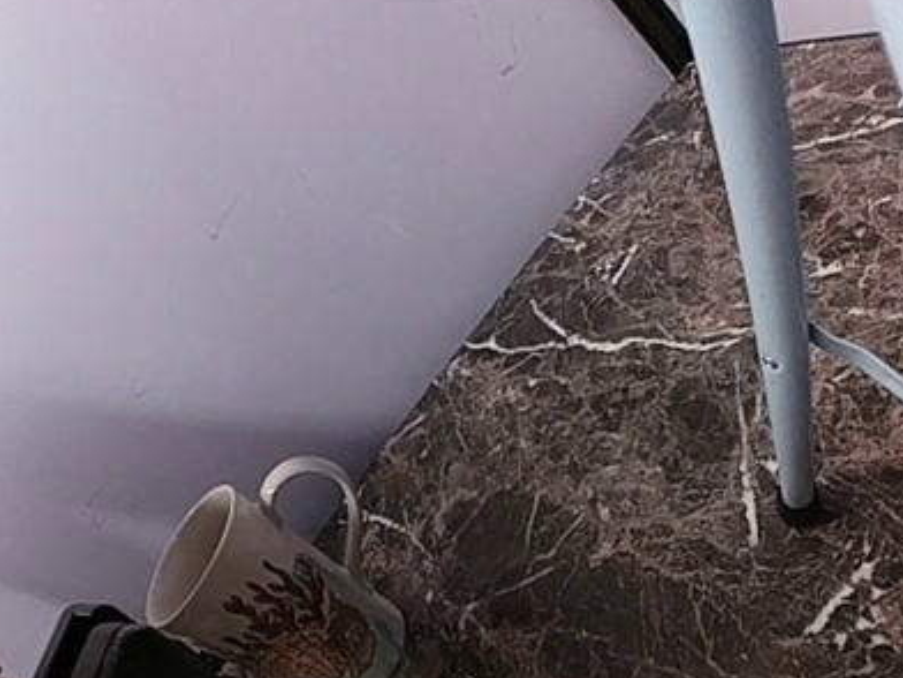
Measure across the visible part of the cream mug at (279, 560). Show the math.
Actual size ≈ 14.2 cm
Opposite edges: (185, 521), (400, 612)
Size in pixels = √((400 - 185)² + (612 - 521)²) = 233 px
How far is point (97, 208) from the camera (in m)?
0.527
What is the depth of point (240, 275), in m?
0.595
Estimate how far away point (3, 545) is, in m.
0.545
